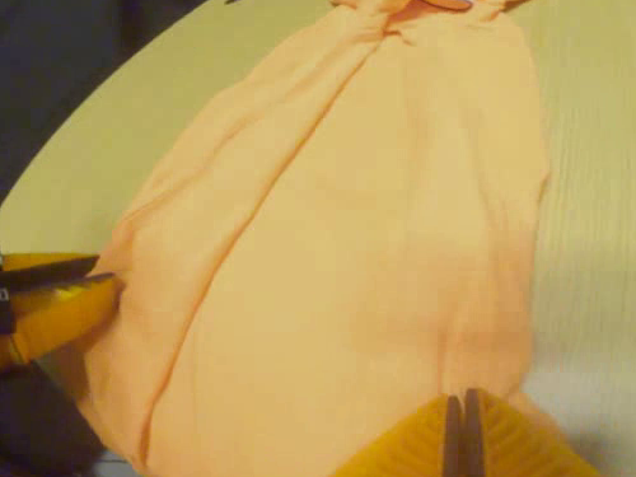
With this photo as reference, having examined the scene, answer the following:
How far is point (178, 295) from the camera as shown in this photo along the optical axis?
215mm

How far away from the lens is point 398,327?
0.161 metres

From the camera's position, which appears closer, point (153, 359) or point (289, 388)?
point (289, 388)

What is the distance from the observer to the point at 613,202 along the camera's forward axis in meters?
0.146

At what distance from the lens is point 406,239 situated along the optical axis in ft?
0.589

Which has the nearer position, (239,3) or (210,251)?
(210,251)

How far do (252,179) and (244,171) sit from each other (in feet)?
0.041

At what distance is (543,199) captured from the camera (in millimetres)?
164

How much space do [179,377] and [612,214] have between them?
0.741 ft

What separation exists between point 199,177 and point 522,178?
0.201 metres

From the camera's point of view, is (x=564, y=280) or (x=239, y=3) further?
(x=239, y=3)

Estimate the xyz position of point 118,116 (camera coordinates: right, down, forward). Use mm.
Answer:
(-259, -159, 443)

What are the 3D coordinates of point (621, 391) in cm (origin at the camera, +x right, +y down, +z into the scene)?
(10.2, 6.5, 10.6)

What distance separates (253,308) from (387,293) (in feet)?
0.221

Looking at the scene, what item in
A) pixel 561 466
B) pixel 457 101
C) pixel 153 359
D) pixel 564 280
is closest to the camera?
pixel 561 466

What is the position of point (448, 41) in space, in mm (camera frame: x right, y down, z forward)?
(85, -167, 260)

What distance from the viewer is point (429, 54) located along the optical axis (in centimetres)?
25.9

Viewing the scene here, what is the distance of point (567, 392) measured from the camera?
0.382 ft

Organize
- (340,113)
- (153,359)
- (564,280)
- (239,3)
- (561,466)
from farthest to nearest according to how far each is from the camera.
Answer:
(239,3), (340,113), (153,359), (564,280), (561,466)

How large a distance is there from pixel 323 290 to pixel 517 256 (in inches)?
3.44

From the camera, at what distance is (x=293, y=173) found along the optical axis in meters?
0.236

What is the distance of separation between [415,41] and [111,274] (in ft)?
0.924

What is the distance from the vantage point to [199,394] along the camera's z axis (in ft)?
0.594
